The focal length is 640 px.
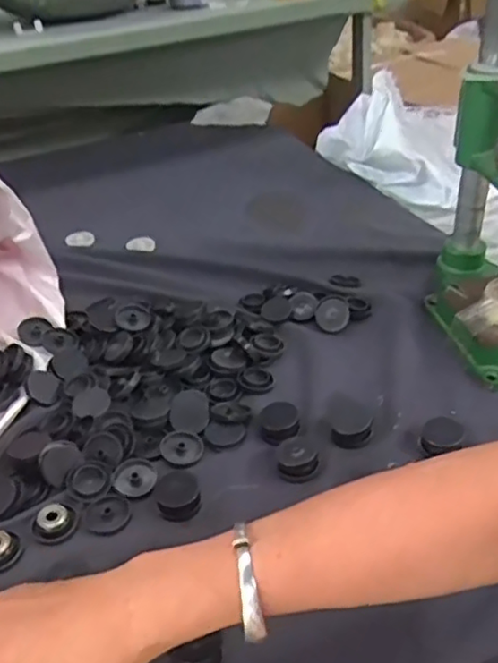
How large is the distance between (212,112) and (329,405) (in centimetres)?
79.2

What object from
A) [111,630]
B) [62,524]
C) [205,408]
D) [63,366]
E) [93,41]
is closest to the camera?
[111,630]

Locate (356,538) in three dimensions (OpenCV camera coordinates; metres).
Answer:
(0.054, 0.104, 0.311)

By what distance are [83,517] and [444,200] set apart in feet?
2.112

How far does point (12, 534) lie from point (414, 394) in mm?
342

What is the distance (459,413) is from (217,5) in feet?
2.507

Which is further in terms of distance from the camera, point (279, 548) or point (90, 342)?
point (90, 342)

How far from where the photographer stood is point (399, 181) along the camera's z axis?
90.2cm

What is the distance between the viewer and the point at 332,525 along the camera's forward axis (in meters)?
0.315

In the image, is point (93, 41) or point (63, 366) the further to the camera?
point (93, 41)

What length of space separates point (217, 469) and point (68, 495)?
0.115m

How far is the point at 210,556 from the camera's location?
1.041ft

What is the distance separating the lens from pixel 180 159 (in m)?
1.156

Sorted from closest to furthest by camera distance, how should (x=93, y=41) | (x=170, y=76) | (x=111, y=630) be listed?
(x=111, y=630) → (x=93, y=41) → (x=170, y=76)

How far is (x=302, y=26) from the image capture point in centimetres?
108.3

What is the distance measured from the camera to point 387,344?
60.6cm

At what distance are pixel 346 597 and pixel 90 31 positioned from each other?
91.5cm

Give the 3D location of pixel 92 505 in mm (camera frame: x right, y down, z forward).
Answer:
(-118, 132, 476)

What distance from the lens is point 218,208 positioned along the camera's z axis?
44.75 inches

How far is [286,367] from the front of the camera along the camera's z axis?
59.4cm

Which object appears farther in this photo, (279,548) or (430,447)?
(430,447)

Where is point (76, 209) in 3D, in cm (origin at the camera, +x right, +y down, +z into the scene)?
(-29.3, -20.5, 112.4)

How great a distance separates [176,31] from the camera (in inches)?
39.78
